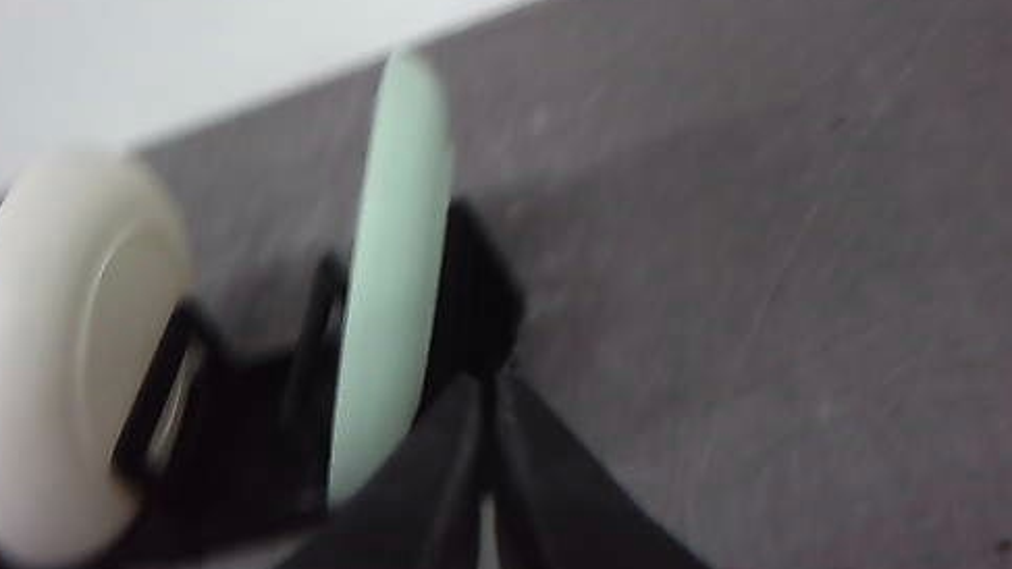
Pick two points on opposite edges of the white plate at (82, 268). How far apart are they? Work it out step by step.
True span ≈ 17.5 cm
Opposite edges: (14, 565), (109, 157)
Apparent span = sqrt((109 - 14)^2 + (565 - 157)^2) = 419 px
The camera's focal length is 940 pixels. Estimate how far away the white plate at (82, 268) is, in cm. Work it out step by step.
Depth = focal length * true span / apparent span = 940 * 17.5 / 419 = 39.3 cm
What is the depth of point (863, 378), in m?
0.38
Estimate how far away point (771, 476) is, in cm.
36.6
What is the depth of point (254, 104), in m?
0.84
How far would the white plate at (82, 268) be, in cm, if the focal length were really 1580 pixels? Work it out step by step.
Depth = focal length * true span / apparent span = 1580 * 17.5 / 419 = 66.0 cm
